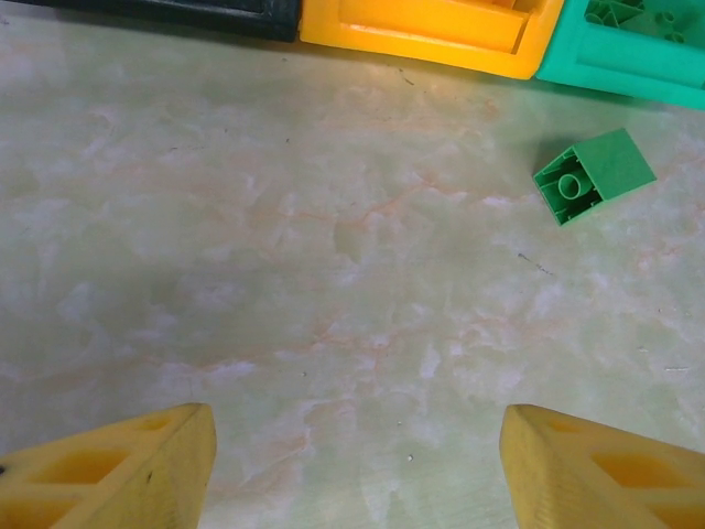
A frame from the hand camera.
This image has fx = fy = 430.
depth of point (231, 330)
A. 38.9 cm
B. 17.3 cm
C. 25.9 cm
B

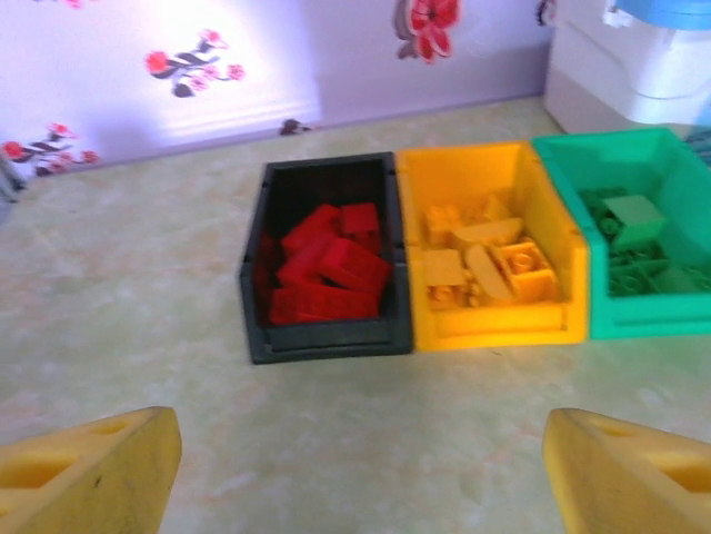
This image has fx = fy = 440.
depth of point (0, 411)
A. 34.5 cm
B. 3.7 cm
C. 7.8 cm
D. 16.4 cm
A

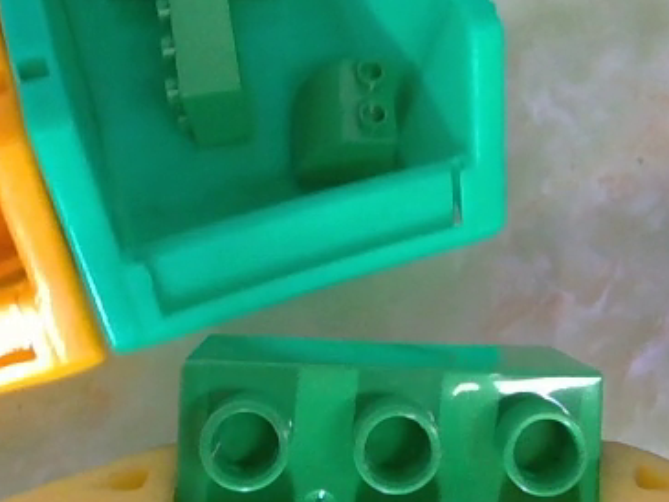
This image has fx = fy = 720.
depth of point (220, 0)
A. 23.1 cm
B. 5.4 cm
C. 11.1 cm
A

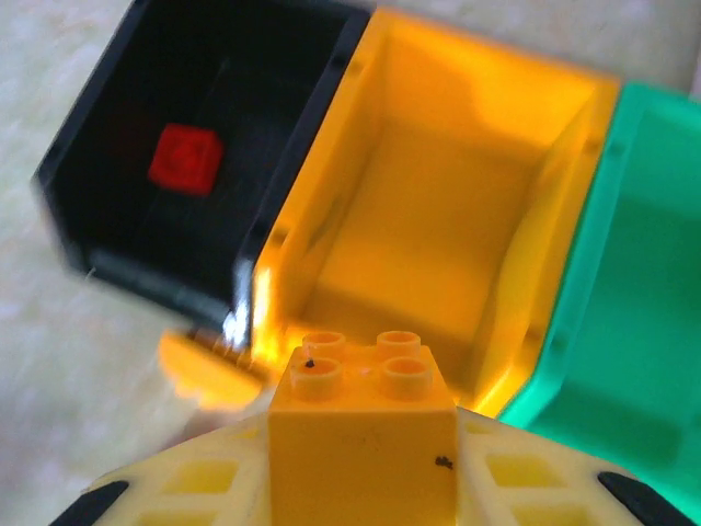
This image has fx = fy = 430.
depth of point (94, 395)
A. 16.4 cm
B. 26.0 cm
B

